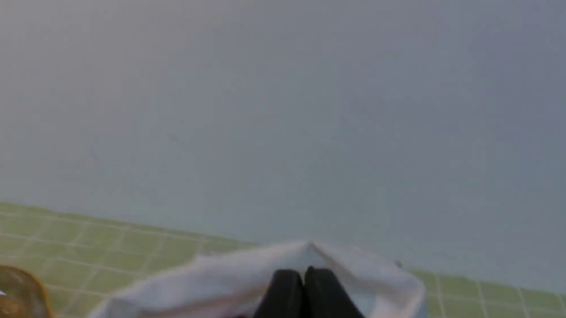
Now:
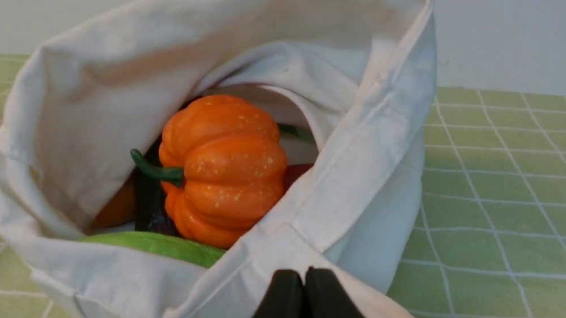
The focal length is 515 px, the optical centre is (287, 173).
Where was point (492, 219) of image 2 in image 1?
out of view
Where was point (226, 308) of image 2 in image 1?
out of view
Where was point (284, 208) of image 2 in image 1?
out of view
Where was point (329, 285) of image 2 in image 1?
on the gripper
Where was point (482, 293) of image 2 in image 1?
out of view
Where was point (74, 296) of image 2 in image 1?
out of view
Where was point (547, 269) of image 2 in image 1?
out of view
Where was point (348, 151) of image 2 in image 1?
out of view
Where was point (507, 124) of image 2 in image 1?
out of view
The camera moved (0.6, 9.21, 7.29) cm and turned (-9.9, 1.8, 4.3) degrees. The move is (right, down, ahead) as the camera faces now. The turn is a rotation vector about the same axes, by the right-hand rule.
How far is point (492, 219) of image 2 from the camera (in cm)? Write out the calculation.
Match in image 1: out of view, so can't triangulate
Estimated depth ~ 38.4 cm
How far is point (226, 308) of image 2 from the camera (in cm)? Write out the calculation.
Match in image 1: out of view, so can't triangulate
Estimated depth ~ 17.4 cm
